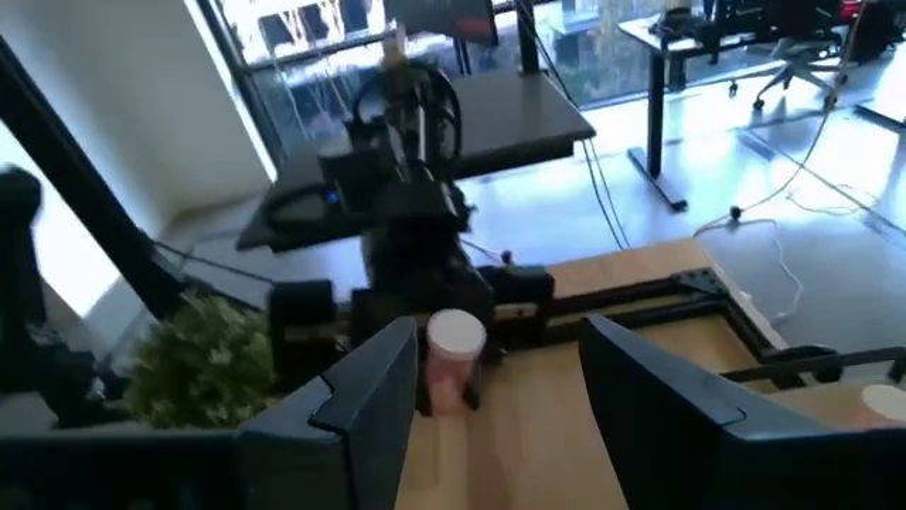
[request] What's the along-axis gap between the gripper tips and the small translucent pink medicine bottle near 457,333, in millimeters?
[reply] Close to 95 mm.
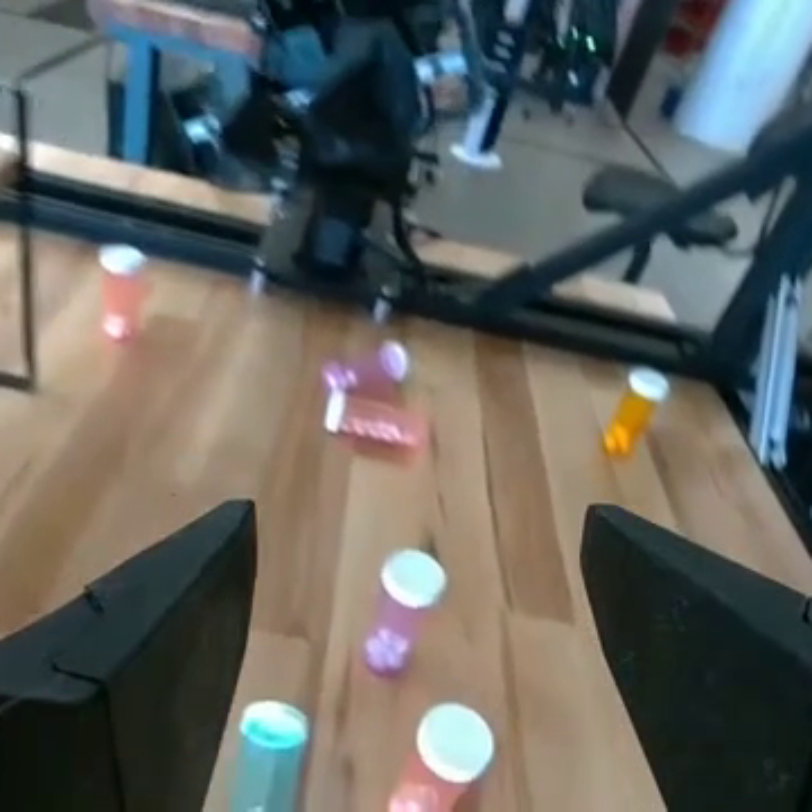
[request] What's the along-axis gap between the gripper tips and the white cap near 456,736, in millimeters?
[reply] Close to 108 mm.
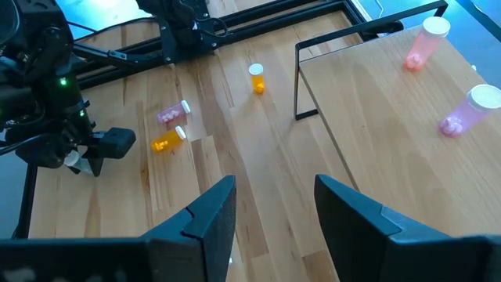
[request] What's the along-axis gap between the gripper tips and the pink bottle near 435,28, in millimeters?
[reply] Close to 200 mm.
